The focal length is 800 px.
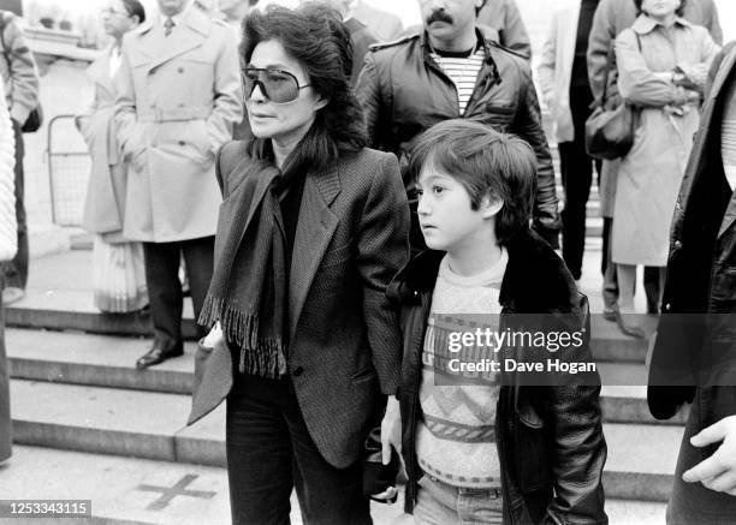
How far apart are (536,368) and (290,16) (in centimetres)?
112

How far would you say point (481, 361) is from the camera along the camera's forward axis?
186 cm

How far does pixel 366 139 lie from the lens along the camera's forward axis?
89.9 inches

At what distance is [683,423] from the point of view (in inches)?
148

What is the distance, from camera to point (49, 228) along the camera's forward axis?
7.89 metres

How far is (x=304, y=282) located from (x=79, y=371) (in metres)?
3.13

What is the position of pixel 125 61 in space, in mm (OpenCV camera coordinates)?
(-1365, -1131, 4488)

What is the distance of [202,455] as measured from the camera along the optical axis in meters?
3.93

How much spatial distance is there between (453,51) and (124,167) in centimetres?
243

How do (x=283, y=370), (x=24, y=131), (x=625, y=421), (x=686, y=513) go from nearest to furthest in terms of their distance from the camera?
(x=686, y=513), (x=283, y=370), (x=625, y=421), (x=24, y=131)

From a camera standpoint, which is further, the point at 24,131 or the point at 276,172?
the point at 24,131

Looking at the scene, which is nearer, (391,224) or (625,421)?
(391,224)

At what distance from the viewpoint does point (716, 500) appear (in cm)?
172

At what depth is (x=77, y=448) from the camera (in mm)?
4195

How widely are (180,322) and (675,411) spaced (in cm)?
333

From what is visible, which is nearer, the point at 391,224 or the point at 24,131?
the point at 391,224

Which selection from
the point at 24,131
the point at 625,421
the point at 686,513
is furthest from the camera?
the point at 24,131

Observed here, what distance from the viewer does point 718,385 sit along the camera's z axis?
1707mm

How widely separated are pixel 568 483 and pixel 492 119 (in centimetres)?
175

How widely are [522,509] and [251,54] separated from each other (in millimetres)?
1385

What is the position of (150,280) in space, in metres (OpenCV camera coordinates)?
(-1.24, 0.10, 4.55)

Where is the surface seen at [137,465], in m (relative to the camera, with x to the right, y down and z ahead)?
(-1.16, 1.02, 4.00)

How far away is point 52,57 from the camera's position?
347 inches
